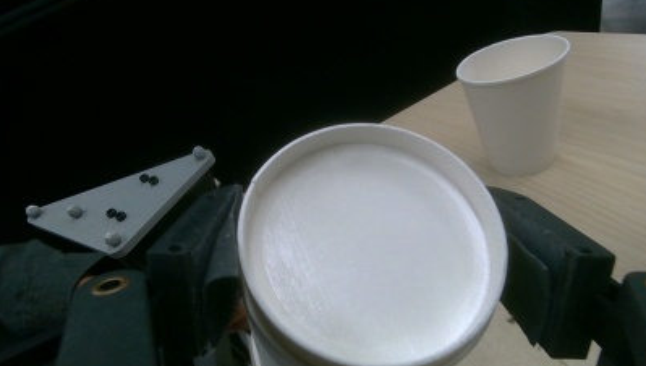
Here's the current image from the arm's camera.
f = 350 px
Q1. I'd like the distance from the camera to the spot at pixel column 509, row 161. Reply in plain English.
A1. The spot at pixel column 509, row 161 is at a depth of 331 millimetres.

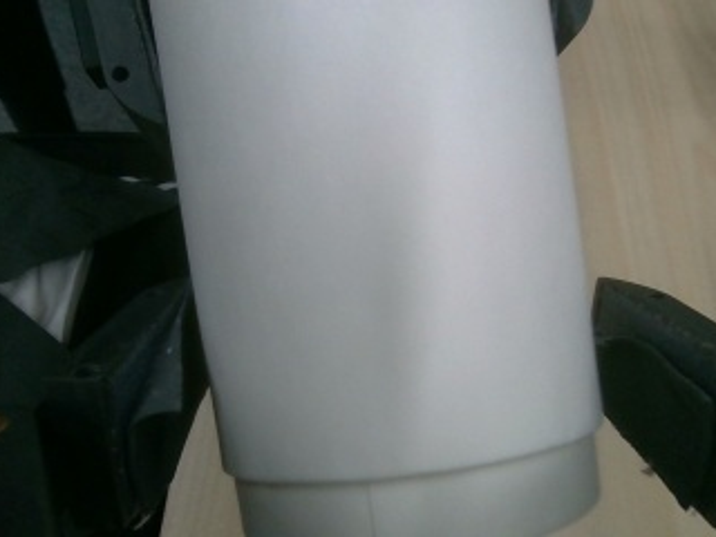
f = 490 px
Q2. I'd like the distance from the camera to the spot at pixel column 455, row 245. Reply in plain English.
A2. The spot at pixel column 455, row 245 is at a depth of 61 millimetres.

